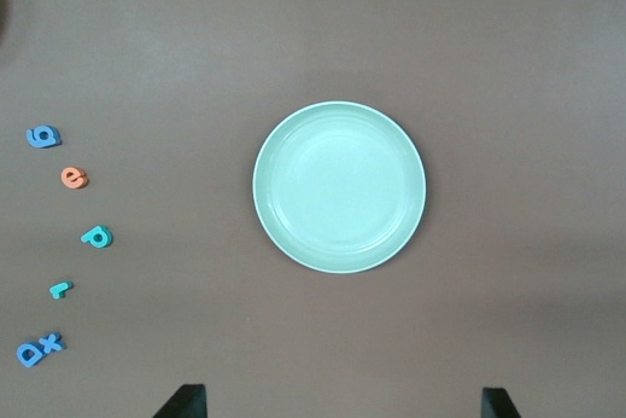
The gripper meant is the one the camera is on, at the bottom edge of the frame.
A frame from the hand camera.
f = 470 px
Q: From the tips of the fingers, how far is it to the green plate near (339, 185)?
A: Approximately 408 mm.
